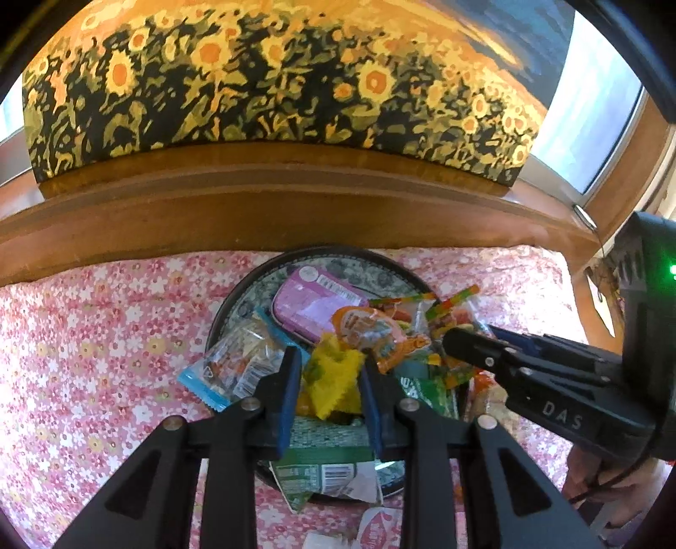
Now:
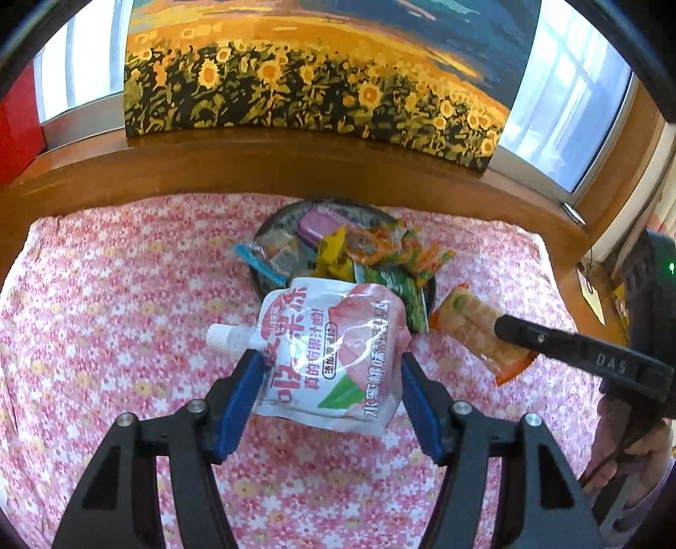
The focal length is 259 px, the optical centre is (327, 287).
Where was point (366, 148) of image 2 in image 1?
[370, 166]
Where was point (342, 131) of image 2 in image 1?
[333, 140]
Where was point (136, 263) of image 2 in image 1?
[70, 369]
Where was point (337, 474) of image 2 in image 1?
out of view
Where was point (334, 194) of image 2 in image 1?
[324, 240]
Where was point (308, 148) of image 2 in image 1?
[279, 177]
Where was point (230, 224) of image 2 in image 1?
[172, 312]
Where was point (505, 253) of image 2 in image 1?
[531, 286]
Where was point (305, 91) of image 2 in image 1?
[272, 79]
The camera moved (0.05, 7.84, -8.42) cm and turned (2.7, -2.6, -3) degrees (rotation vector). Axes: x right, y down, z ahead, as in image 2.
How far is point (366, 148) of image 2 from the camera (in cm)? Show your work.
In image 1: (370, 166)
Lens distortion: too large to triangulate
Depth ≈ 25.2 cm
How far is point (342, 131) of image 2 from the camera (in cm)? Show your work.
In image 1: (333, 140)
Lens distortion: too large to triangulate
Depth ≈ 25.6 cm
